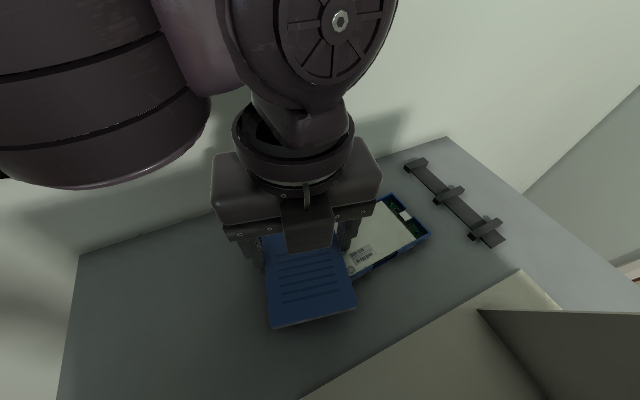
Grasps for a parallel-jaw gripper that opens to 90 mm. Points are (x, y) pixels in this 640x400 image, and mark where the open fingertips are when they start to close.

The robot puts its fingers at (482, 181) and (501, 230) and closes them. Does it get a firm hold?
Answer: No

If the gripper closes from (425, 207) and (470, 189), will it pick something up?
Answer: Yes

